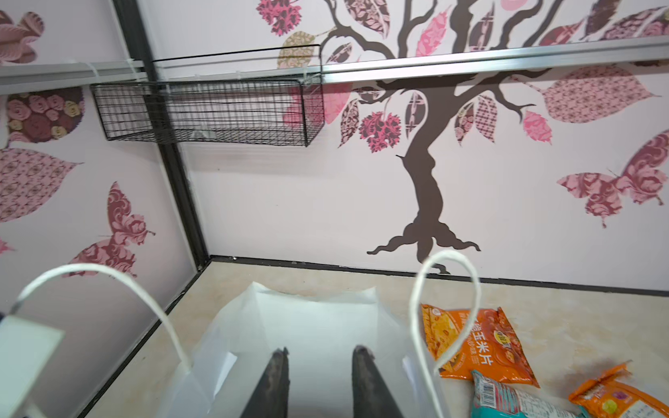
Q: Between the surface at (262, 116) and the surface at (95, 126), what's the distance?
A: About 29.8 centimeters apart.
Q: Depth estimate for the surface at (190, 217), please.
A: Its depth is about 67.6 centimeters.
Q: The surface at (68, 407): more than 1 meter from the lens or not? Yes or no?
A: No
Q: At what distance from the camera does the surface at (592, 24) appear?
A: About 45.1 centimeters.
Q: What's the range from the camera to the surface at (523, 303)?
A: Around 56.2 centimeters.
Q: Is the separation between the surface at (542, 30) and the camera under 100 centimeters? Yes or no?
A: Yes
